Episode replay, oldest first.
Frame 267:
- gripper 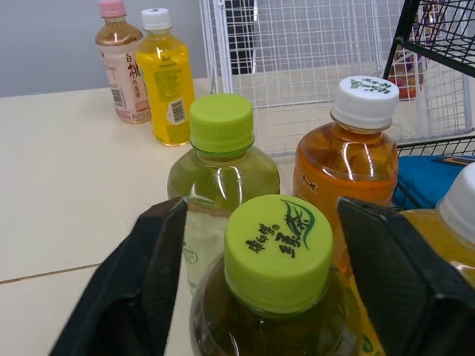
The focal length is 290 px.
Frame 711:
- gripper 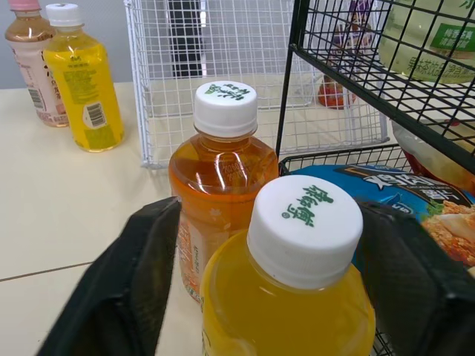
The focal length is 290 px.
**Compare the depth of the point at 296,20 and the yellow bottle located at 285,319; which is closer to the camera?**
yellow bottle located at 285,319

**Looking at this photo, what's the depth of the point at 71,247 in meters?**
0.253

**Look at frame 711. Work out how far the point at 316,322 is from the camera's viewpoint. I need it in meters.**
0.078

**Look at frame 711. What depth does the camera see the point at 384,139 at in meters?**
0.361

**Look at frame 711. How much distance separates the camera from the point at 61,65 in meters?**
0.298

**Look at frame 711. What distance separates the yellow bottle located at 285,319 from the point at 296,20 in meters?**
0.194

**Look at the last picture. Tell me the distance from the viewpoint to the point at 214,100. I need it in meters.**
0.130

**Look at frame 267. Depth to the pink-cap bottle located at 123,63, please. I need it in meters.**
0.381

